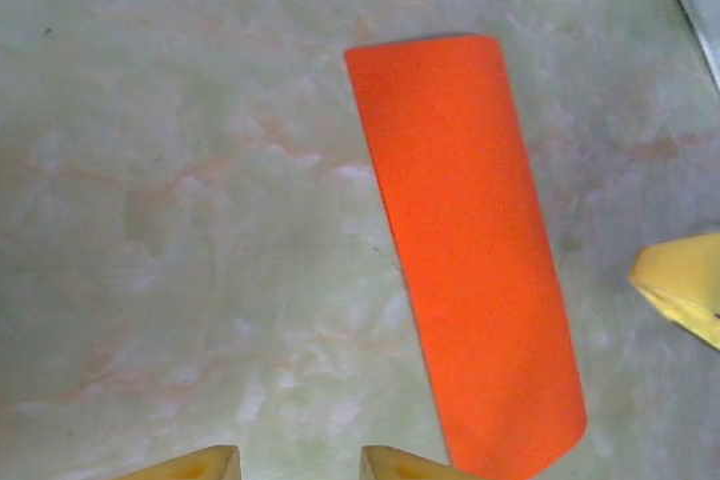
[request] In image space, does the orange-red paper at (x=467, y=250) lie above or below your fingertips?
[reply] above
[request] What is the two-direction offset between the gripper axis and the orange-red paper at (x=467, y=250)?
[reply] right: 2.9 in, down: 1.2 in
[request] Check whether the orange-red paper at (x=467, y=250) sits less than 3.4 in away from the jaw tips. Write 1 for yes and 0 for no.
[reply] 0
